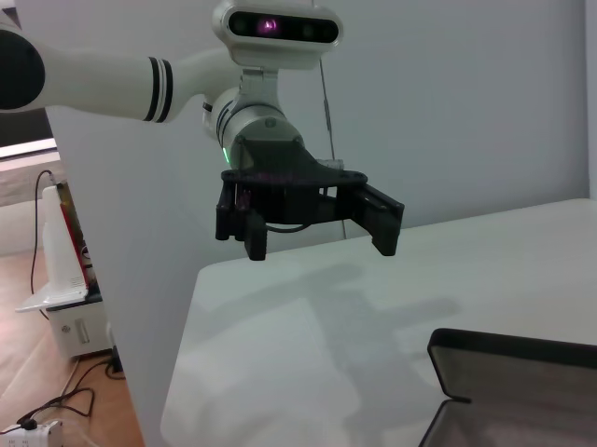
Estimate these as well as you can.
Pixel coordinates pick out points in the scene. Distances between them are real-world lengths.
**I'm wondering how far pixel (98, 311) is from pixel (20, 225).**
approx. 157.9 centimetres

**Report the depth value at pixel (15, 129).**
approx. 274.2 centimetres

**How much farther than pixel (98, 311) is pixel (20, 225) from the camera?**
approx. 123.7 centimetres

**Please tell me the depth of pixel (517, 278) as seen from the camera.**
approx. 65.0 centimetres

